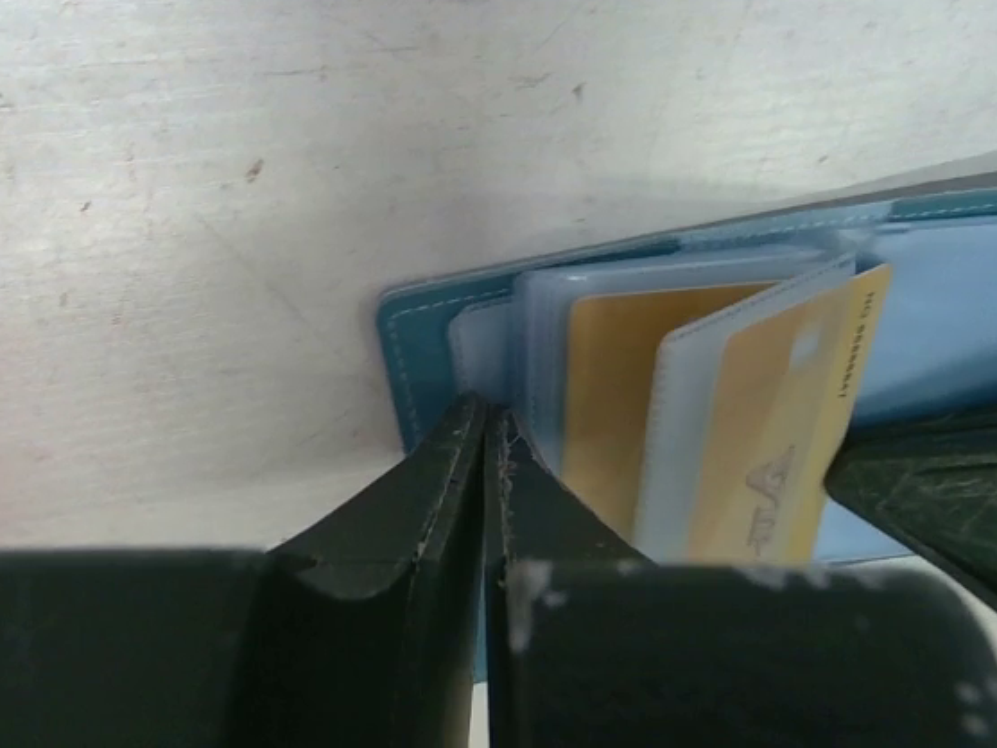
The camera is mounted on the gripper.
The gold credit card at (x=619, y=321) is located 3.2 cm from the end effector's fingertips.
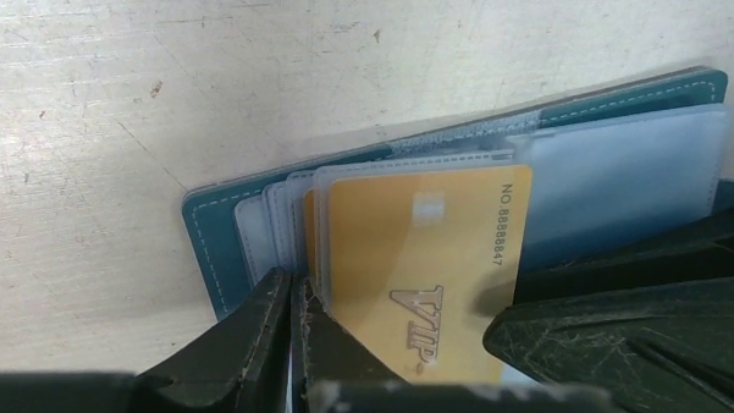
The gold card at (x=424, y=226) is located 4.0 cm from the end effector's fingertips.
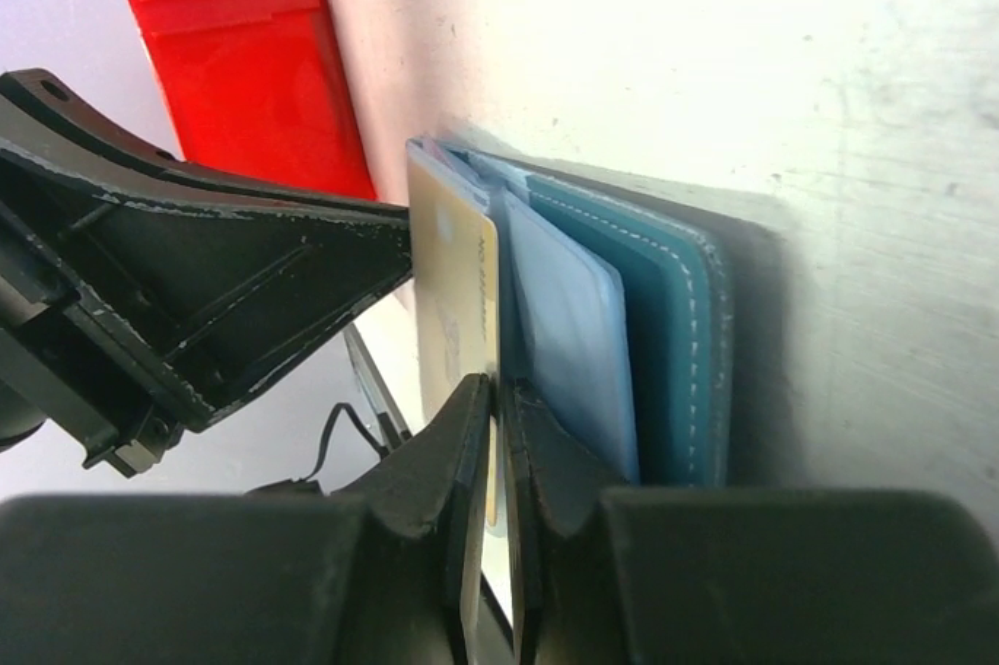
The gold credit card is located 3.6 cm from the end effector's fingertips.
